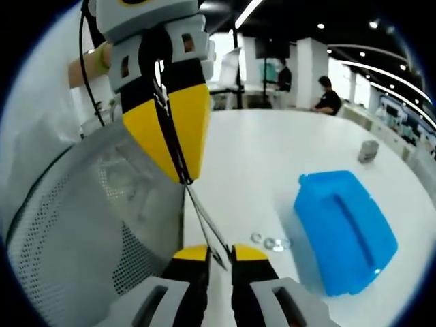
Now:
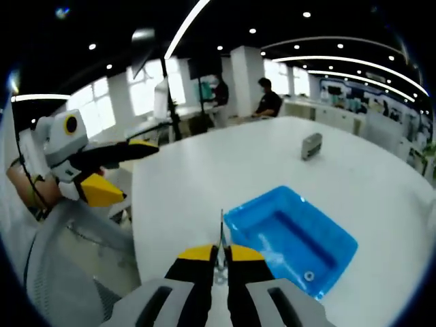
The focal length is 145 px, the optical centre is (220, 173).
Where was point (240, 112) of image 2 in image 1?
[298, 103]
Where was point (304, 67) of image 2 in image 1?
[367, 77]
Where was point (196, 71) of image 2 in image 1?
[265, 50]
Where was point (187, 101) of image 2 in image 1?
[248, 80]
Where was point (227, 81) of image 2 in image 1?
[292, 69]
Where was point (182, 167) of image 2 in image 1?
[246, 132]
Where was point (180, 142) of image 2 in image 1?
[242, 111]
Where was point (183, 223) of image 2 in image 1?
[243, 180]
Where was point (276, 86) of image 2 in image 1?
[338, 88]
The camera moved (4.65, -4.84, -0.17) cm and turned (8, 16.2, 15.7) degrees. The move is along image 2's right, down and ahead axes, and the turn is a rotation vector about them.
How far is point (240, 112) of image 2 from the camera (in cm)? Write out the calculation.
In image 1: (298, 103)
Lens distortion: too large to triangulate
Depth by eye ≈ 401.1 cm
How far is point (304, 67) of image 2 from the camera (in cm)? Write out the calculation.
In image 1: (367, 77)
Lens distortion: too large to triangulate
Depth by eye ≈ 423.8 cm
